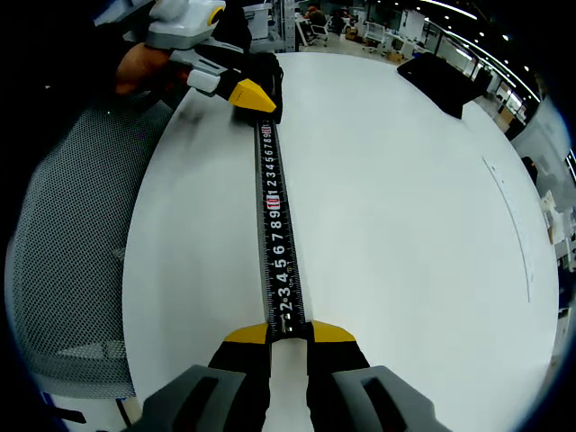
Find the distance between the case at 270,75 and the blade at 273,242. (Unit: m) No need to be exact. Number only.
0.19
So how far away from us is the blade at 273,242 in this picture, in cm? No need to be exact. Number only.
13
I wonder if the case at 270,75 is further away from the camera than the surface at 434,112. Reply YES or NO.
NO
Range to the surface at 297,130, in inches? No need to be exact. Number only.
8
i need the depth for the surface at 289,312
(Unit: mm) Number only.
107
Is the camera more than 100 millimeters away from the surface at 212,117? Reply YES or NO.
YES
